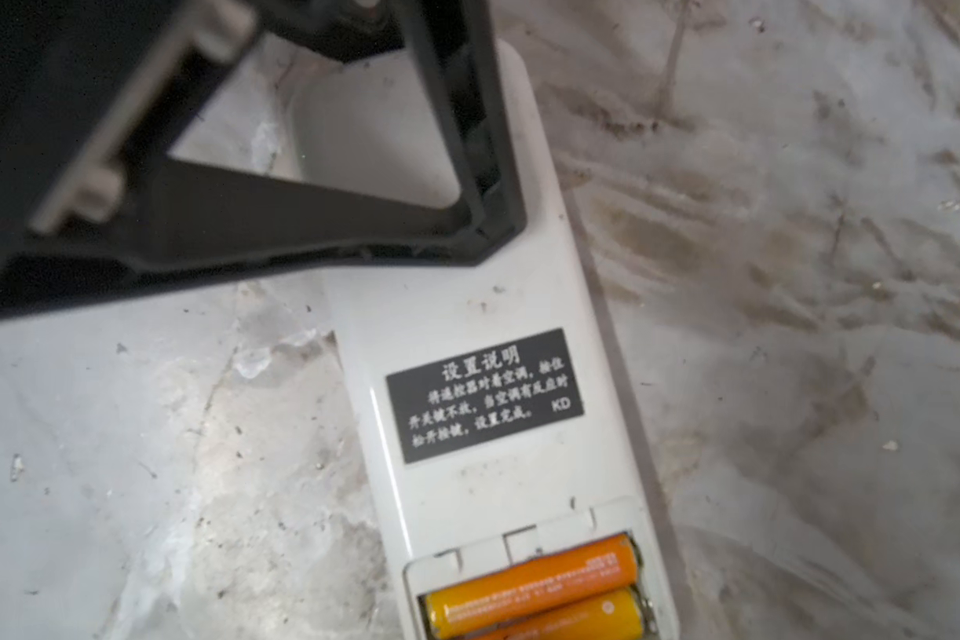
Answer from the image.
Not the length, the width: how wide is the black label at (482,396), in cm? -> 1.6 cm
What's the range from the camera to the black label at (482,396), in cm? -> 10.5 cm
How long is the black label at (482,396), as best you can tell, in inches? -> 1.4 in
